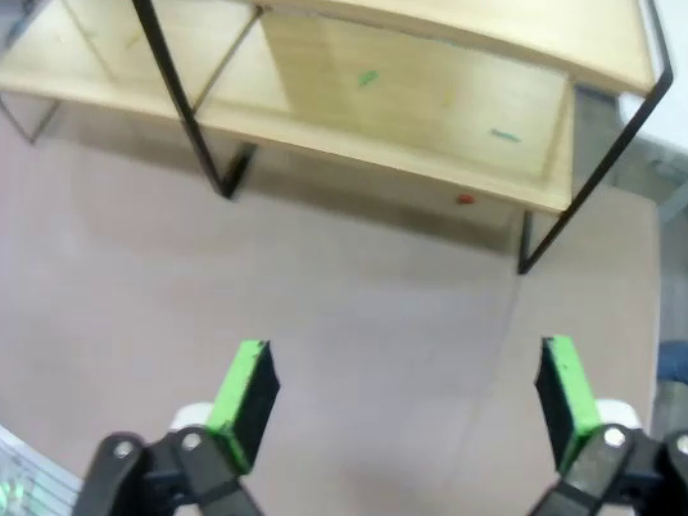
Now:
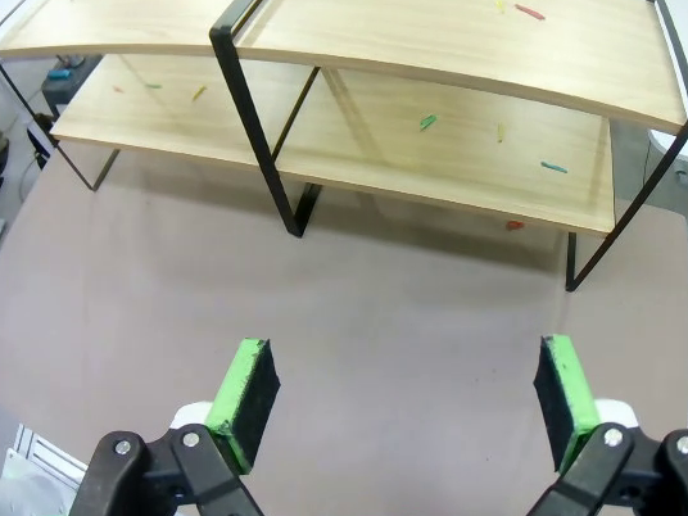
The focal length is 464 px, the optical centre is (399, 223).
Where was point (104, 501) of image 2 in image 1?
on the gripper
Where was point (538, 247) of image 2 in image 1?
[488, 224]
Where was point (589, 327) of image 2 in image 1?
[540, 317]
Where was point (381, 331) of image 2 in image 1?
[309, 307]
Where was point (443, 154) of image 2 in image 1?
[381, 114]
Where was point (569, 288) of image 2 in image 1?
[521, 270]
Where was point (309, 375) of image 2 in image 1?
[229, 350]
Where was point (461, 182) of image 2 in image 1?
[398, 146]
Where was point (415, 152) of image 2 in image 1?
[350, 110]
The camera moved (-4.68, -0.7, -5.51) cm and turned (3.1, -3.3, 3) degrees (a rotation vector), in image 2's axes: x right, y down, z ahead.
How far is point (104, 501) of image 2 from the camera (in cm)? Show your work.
Same point in image 1: it moves with the camera, so can't triangulate
Depth: about 6.6 cm
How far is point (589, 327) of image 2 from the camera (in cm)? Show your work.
Same point in image 1: (540, 317)
Lens distortion: too large to triangulate
Depth: about 58.9 cm
